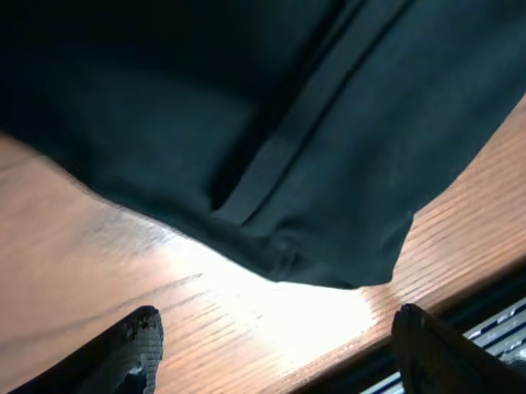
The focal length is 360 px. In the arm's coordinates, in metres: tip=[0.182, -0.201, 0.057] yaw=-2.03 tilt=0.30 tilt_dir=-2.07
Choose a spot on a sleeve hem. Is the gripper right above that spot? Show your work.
Sleeve hem: pixel (287, 208)
Spot straight below the gripper: (229, 206)
Gap right in the image ≈ 0.027 m
Gap up in the image ≈ -0.005 m
Image right, in the arm's axes = (cos(yaw), sin(yaw)) = (cos(-2.03), sin(-2.03)) = (-0.443, -0.896)
Image up, in the arm's axes = (-sin(yaw), cos(yaw)) = (0.896, -0.443)
Move = gap right * image right + gap up * image up = 0.027 * (-0.443, -0.896) + (-0.005) * (0.896, -0.443) = (-0.016, -0.022) m
New position = tip + move = (0.182, -0.201) + (-0.016, -0.022) = (0.166, -0.223) m
Length of the move = sqrt((-0.016)^2 + (-0.022)^2) = 0.027 m
Lined up (within 0.02 m)? 0.027 >= 0.02, so no
